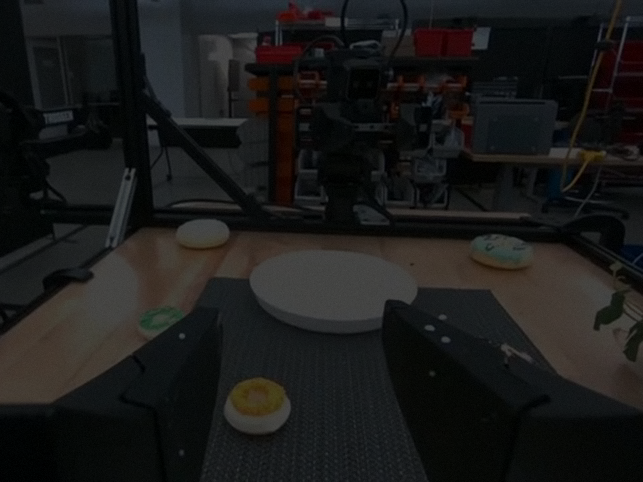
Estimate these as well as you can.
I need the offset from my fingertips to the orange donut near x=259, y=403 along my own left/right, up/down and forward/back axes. It needs 0.5 inches to the left, 6.7 inches down and 6.6 inches forward.
